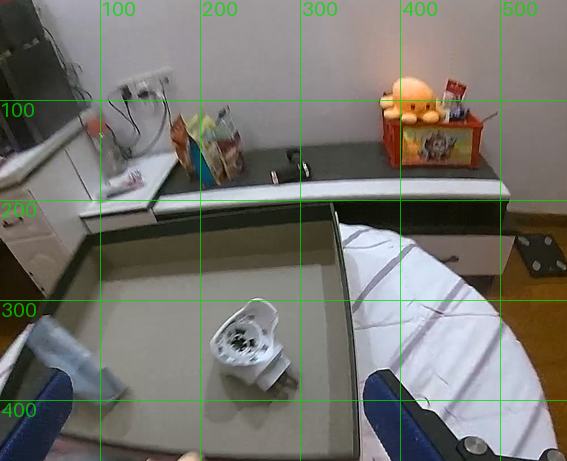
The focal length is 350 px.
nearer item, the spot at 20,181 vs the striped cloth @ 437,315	striped cloth @ 437,315
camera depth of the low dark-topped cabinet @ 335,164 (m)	1.174
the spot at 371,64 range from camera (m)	1.119
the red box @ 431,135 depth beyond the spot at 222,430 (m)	0.809
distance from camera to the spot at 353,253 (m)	0.358
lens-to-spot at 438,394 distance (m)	0.226
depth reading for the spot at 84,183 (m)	1.164
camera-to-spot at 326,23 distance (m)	1.044
